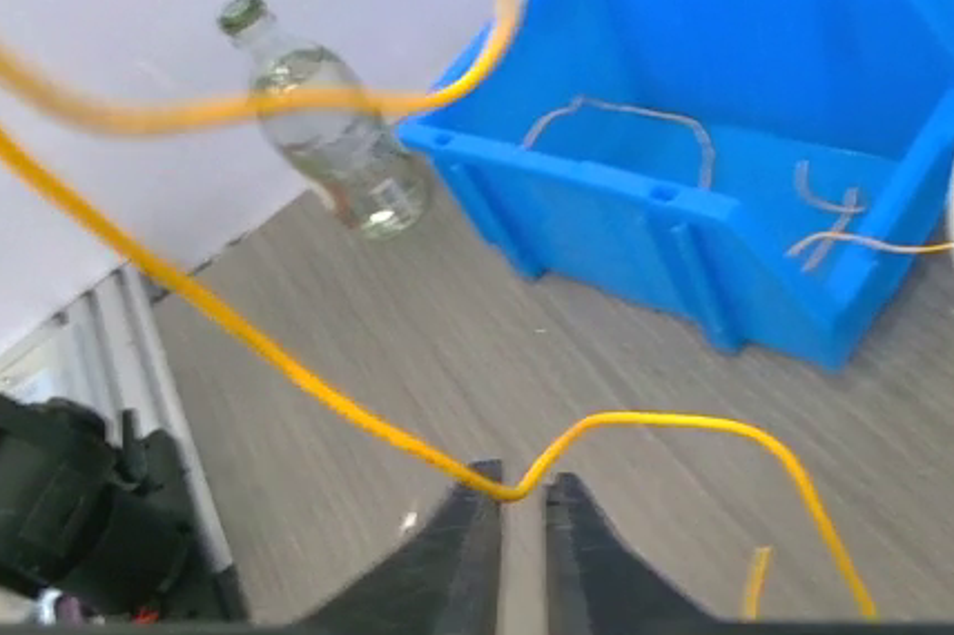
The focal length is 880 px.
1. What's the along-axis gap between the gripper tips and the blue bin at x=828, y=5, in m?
0.304 m
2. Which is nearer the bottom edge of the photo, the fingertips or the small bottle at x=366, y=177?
The fingertips
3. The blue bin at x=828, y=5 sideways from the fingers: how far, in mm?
Right 134 mm
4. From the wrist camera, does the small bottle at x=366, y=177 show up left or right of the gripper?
Left
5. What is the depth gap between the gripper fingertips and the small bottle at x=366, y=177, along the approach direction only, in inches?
14.3 in
